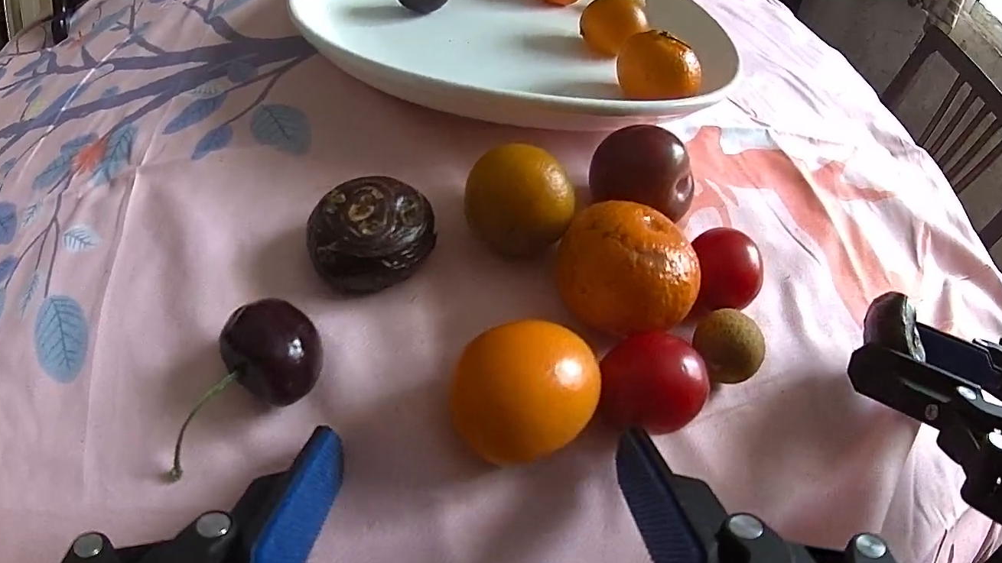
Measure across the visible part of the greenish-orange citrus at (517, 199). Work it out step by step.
Physical size ≈ 3.6 cm
Endpoints: (482, 241), (554, 157)
Size in pixels = √((554 − 482)² + (241 − 157)²) = 111 px
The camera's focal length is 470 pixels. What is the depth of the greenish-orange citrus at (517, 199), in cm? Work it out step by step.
Distance from the camera = focal length × physical size / size in pixels = 470 × 3.6 / 111 = 15.2 cm
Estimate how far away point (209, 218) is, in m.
0.15
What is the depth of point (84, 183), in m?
0.16
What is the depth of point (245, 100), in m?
0.19
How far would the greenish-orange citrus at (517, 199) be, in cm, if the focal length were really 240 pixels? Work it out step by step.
Distance from the camera = focal length × physical size / size in pixels = 240 × 3.6 / 111 = 7.8 cm
